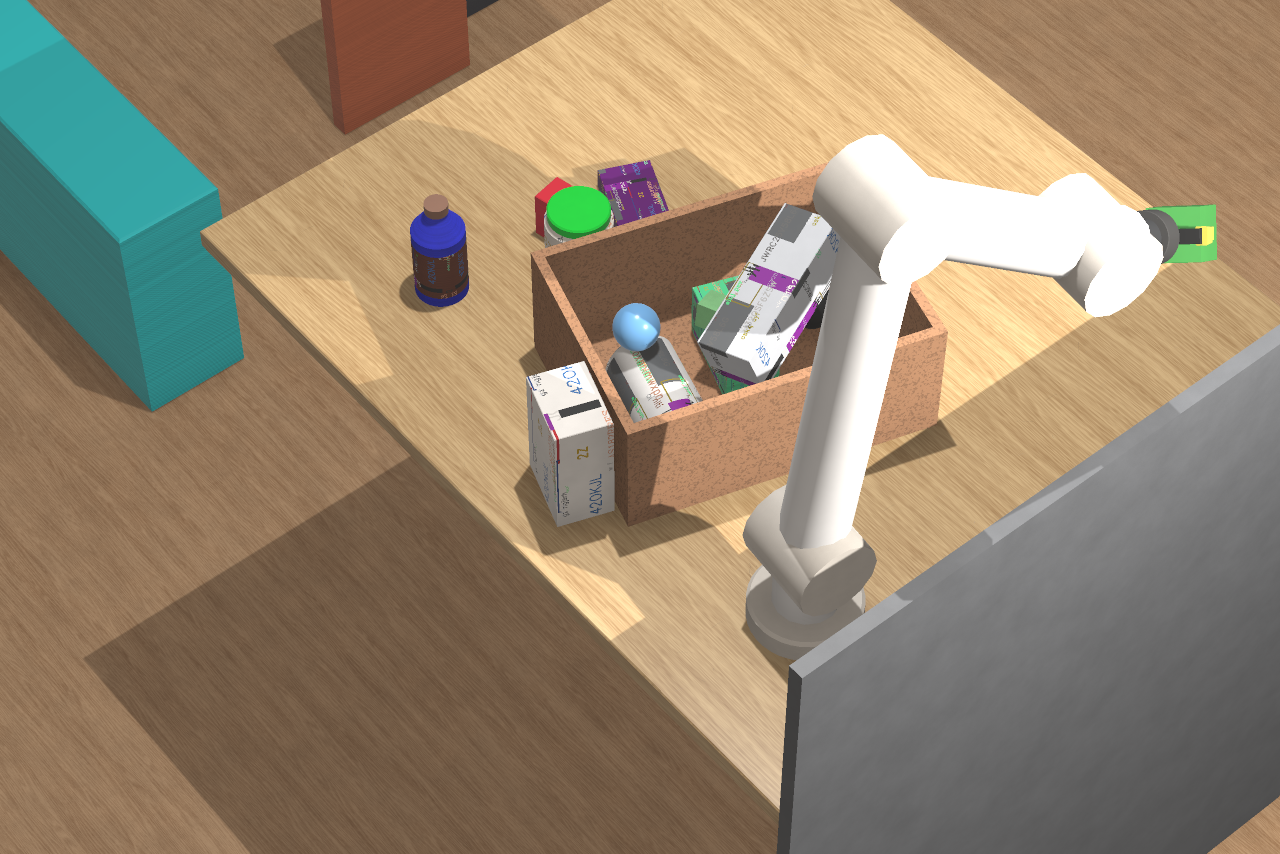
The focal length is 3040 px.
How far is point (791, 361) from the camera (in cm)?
369.6
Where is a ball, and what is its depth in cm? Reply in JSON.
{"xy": [636, 327], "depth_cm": 355.0}
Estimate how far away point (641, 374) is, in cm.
357.4
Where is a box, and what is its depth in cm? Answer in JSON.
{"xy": [772, 298], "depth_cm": 350.5}
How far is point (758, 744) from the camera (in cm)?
334.9
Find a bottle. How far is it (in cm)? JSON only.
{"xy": [439, 254], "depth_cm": 368.2}
